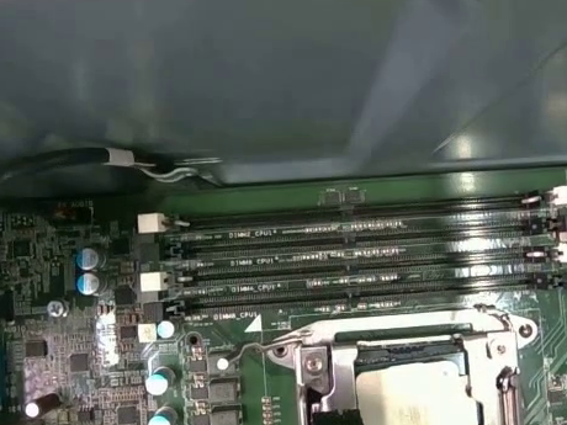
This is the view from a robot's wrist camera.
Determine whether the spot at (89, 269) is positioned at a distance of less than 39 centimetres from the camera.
yes
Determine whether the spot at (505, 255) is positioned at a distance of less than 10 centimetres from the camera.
no
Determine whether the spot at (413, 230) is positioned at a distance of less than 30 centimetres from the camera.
yes
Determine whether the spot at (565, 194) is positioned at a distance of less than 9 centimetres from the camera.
no
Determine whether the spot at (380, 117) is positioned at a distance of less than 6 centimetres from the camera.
no
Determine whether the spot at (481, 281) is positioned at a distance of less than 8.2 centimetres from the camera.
no
